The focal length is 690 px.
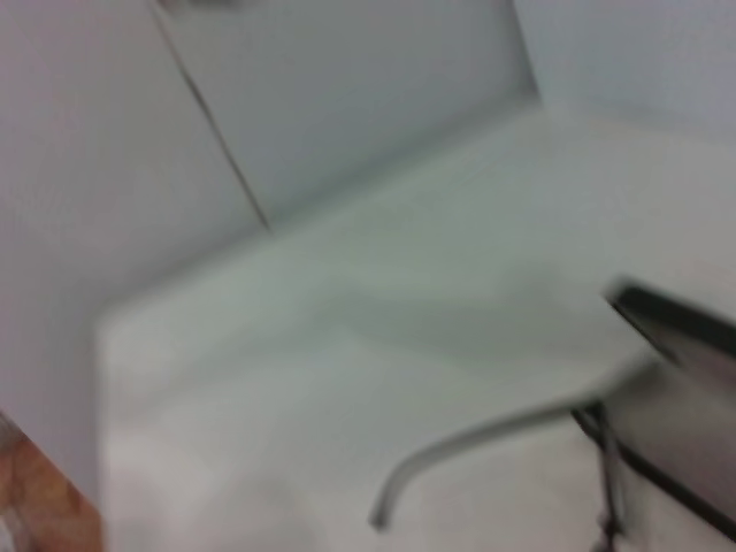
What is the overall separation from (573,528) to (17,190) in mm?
683

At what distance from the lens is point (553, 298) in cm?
53.7

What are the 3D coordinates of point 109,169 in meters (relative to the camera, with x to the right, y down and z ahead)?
(-0.303, -0.123, 0.801)

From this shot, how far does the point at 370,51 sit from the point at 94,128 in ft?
1.089

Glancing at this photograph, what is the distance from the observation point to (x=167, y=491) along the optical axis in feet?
1.711

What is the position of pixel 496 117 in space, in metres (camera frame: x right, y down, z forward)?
(0.158, -0.209, 0.914)

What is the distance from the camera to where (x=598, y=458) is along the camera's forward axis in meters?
0.406

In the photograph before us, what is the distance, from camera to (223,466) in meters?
0.520

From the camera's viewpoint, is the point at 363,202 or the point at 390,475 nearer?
the point at 390,475

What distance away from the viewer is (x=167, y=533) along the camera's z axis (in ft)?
1.596

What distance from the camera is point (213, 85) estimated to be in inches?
31.78

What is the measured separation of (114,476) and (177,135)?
411 millimetres

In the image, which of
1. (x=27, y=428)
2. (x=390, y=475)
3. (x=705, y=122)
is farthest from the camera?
(x=27, y=428)

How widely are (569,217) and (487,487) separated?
11.93 inches

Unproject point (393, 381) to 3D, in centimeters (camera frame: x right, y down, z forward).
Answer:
(1.4, 7.8, 52.3)

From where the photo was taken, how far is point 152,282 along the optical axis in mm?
864

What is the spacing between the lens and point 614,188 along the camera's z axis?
65.4 cm

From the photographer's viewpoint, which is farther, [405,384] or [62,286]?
[62,286]

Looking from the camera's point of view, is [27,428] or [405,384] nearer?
[405,384]

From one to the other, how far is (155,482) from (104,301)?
0.379 metres

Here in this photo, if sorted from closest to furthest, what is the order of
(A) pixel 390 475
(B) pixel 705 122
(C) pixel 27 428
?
1. (A) pixel 390 475
2. (B) pixel 705 122
3. (C) pixel 27 428

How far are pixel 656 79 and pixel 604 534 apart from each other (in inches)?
18.26

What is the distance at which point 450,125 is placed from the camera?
0.910 meters
